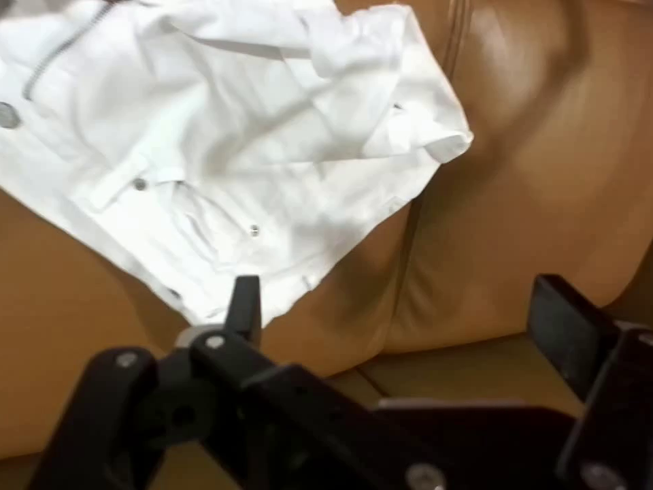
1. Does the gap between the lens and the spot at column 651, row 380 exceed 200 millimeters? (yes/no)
no
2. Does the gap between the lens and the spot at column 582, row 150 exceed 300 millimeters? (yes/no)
yes
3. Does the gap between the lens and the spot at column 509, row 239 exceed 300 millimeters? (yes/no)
yes
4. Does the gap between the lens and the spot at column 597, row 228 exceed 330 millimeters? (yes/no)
yes
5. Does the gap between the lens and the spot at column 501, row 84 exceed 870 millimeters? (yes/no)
no
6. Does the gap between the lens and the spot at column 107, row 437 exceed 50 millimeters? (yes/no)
yes
